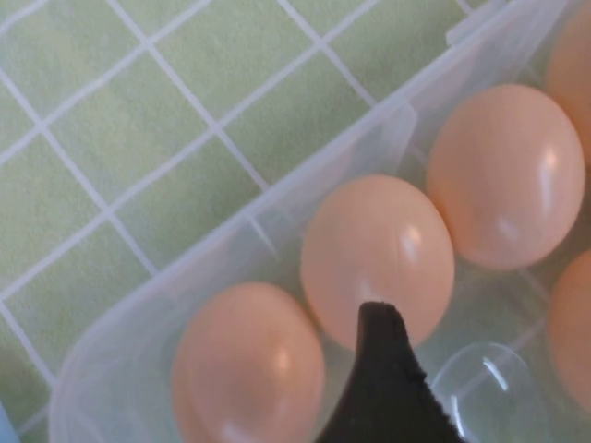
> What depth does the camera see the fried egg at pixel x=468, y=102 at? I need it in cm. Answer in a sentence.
I can't answer that: there isn't a fried egg in the photo.
